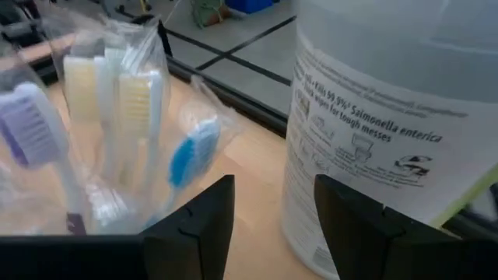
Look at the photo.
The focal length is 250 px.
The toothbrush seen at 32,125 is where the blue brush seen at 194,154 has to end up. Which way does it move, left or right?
left
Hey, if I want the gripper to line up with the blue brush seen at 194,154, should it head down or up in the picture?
up
